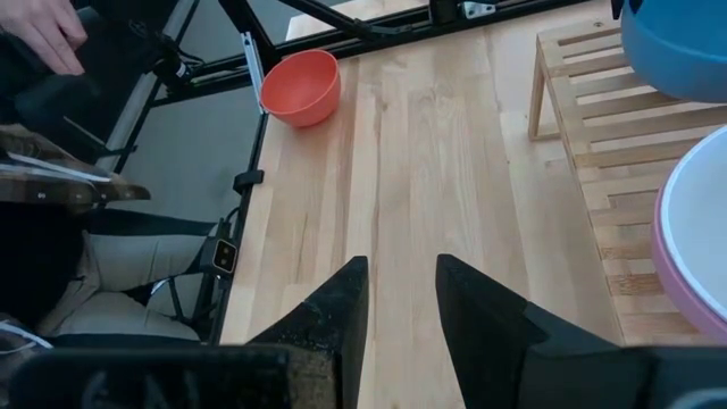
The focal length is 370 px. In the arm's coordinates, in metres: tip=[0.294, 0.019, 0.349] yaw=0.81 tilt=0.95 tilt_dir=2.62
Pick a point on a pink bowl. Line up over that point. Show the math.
Pink bowl: at (690, 305)
Going straight down, the gripper lands at: (478, 384)
Error right in the image ≈ 0.128 m
Error up in the image ≈ 0.015 m
Image right, in the arm's axes = (cos(yaw), sin(yaw)) = (cos(0.81), sin(0.81)) = (0.689, 0.724)
Image up, in the arm's axes = (-sin(yaw), cos(yaw)) = (-0.724, 0.689)
Move = error right · image right + error up · image up = 0.128 · (0.689, 0.724) + 0.015 · (-0.724, 0.689) = (0.077, 0.103) m
Goal = tip + move = (0.294, 0.019) + (0.077, 0.103) = (0.371, 0.122) m
Distance to move = √(0.077² + 0.103²) = 0.129 m
Lined up before moving (within 0.02 m)? 0.129 ≥ 0.02, so no
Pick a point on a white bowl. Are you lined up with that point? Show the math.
White bowl: at (695, 189)
Going straight down, the gripper lands at: (478, 384)
Error right in the image ≈ 0.150 m
Error up in the image ≈ 0.078 m
Image right, in the arm's axes = (cos(yaw), sin(yaw)) = (cos(0.81), sin(0.81)) = (0.689, 0.724)
Image up, in the arm's axes = (-sin(yaw), cos(yaw)) = (-0.724, 0.689)
Move = error right · image right + error up · image up = 0.150 · (0.689, 0.724) + 0.078 · (-0.724, 0.689) = (0.047, 0.162) m
Goal = tip + move = (0.294, 0.019) + (0.047, 0.162) = (0.341, 0.181) m
Distance to move = √(0.047² + 0.162²) = 0.169 m
Lined up (within 0.02 m)? 0.169 ≥ 0.02, so no
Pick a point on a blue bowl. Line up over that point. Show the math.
Blue bowl: at (675, 30)
Going straight down, the gripper lands at: (478, 384)
Error right in the image ≈ 0.220 m
Error up in the image ≈ 0.256 m
Image right, in the arm's axes = (cos(yaw), sin(yaw)) = (cos(0.81), sin(0.81)) = (0.689, 0.724)
Image up, in the arm's axes = (-sin(yaw), cos(yaw)) = (-0.724, 0.689)
Move = error right · image right + error up · image up = 0.220 · (0.689, 0.724) + 0.256 · (-0.724, 0.689) = (-0.034, 0.336) m
Goal = tip + move = (0.294, 0.019) + (-0.034, 0.336) = (0.260, 0.355) m
Distance to move = √((-0.034)² + 0.336²) = 0.338 m
Lined up before moving (within 0.02 m)? 0.338 ≥ 0.02, so no
